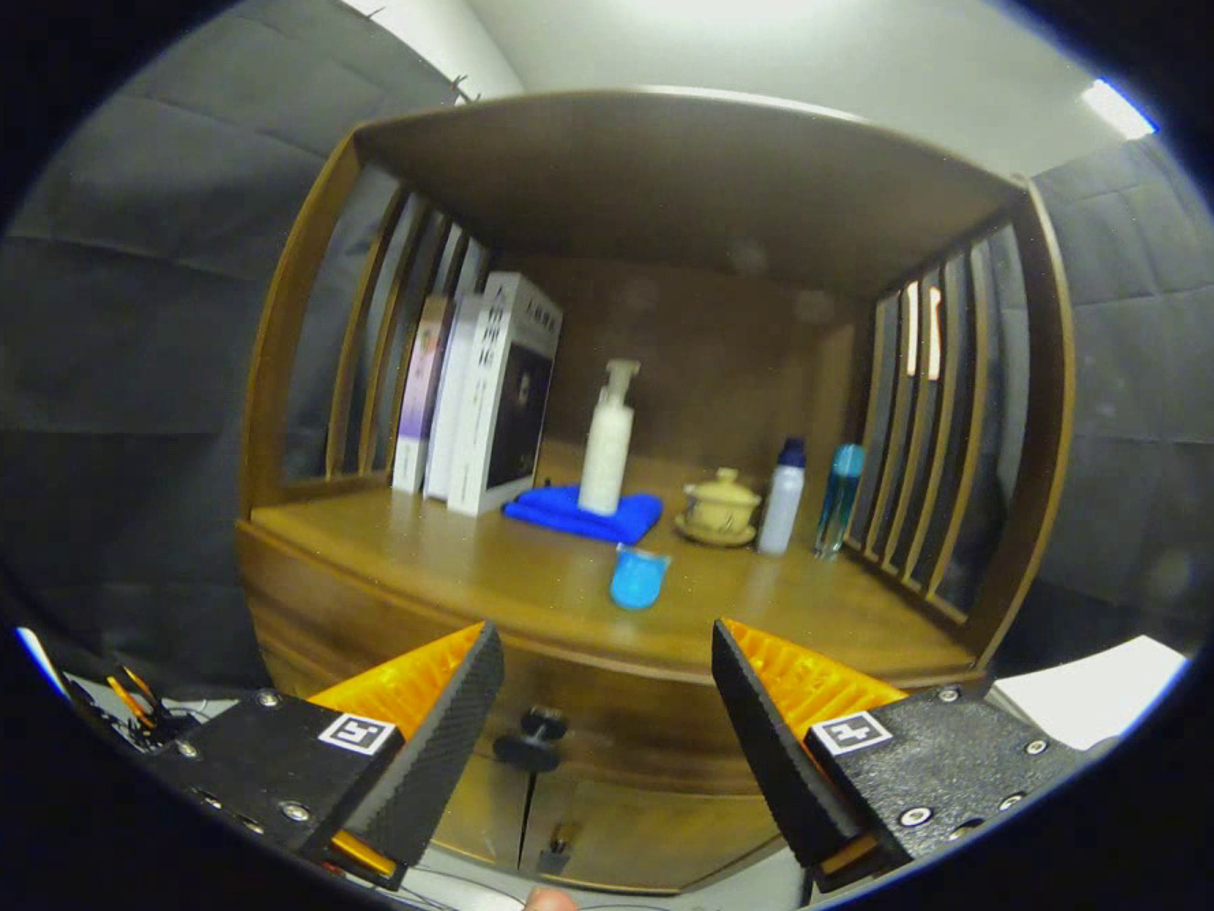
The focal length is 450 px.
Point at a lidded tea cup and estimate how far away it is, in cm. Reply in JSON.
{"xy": [721, 504], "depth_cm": 42.2}
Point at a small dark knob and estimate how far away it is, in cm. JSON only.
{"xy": [537, 736], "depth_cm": 20.4}
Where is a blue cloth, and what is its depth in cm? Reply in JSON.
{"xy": [572, 519], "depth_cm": 41.2}
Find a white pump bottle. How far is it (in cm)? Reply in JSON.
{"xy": [608, 443], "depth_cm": 45.9}
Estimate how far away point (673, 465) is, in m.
0.545
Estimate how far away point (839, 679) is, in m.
0.090
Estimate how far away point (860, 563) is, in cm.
37.9
